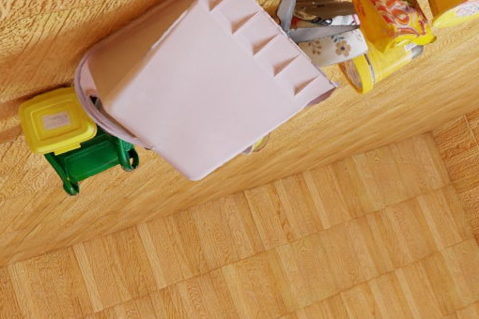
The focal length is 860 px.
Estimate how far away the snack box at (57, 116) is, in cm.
114.4
